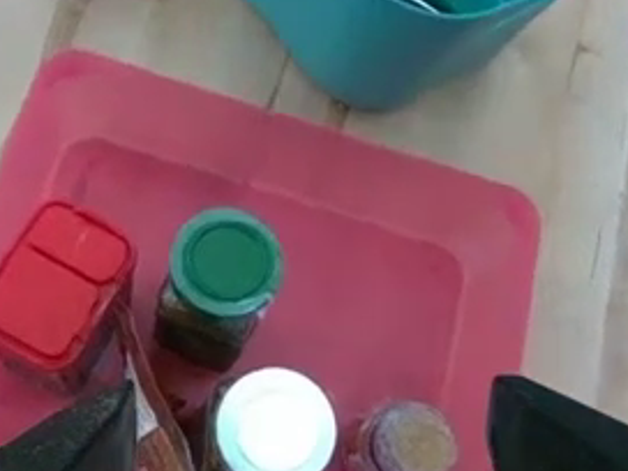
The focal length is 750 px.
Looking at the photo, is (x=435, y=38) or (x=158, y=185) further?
(x=158, y=185)

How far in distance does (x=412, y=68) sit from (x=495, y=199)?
3.10 inches

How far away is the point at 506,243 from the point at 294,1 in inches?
6.65

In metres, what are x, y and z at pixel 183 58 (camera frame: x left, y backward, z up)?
(0.077, -0.438, 0.103)

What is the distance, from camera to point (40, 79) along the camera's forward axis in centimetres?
34.5

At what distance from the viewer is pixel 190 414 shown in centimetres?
36.2

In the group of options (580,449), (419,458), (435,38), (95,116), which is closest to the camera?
(580,449)

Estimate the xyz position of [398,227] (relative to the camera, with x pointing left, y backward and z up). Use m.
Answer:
(-0.046, -0.428, 0.004)

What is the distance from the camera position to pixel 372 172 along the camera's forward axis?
392mm

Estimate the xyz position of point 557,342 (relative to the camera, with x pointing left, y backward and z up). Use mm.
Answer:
(-136, -431, -61)

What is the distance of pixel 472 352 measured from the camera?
1.325 ft

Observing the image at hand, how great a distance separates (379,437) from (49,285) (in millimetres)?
159

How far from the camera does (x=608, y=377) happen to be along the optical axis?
431 millimetres

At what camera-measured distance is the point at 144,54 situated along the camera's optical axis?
0.43 meters

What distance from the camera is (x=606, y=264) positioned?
45.7 cm

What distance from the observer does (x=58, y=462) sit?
73 millimetres

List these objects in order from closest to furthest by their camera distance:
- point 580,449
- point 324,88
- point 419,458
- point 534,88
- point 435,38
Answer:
1. point 580,449
2. point 419,458
3. point 435,38
4. point 324,88
5. point 534,88

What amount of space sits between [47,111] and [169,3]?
12.3 centimetres

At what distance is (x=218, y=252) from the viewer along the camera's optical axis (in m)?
0.29

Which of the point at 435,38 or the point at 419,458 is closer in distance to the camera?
the point at 419,458

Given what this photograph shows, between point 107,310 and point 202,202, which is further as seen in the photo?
point 202,202

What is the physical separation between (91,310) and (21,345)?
0.098ft

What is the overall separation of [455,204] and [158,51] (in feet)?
0.63
